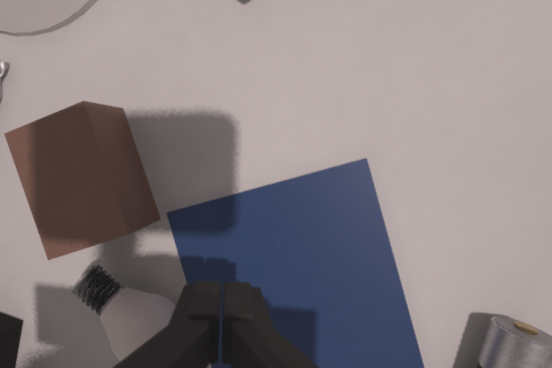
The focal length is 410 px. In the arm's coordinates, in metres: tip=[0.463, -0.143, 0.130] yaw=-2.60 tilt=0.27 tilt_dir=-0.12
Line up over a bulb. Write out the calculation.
Bulb: pixel (123, 310)
Where the gripper would land: (242, 268)
Error right in the picture ≈ -0.039 m
Error up in the picture ≈ -0.013 m
Picture right, in the arm's axes = (cos(yaw), sin(yaw)) = (cos(-2.60), sin(-2.60)) = (-0.857, -0.516)
Picture up, in the arm's axes = (-sin(yaw), cos(yaw)) = (0.516, -0.857)
Move = error right * picture right + error up * picture up = -0.039 * (-0.857, -0.516) + (-0.013) * (0.516, -0.857) = (0.027, 0.031) m
Target = tip + move = (0.463, -0.143) + (0.027, 0.031) = (0.490, -0.112) m
Distance to move = sqrt(0.027^2 + 0.031^2) = 0.041 m
Already lined up (within 0.02 m)? 0.041 >= 0.02, so no
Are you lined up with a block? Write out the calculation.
Block: pixel (82, 178)
Where the gripper would land: (242, 268)
Error right in the picture ≈ -0.050 m
Error up in the picture ≈ 0.033 m
Picture right, in the arm's axes = (cos(yaw), sin(yaw)) = (cos(-2.60), sin(-2.60)) = (-0.857, -0.516)
Picture up, in the arm's axes = (-sin(yaw), cos(yaw)) = (0.516, -0.857)
Move = error right * picture right + error up * picture up = -0.050 * (-0.857, -0.516) + 0.033 * (0.516, -0.857) = (0.060, -0.002) m
Target = tip + move = (0.463, -0.143) + (0.060, -0.002) = (0.523, -0.145) m
Distance to move = sqrt(0.060^2 + (-0.002)^2) = 0.060 m
Lined up (within 0.02 m)? 0.060 >= 0.02, so no
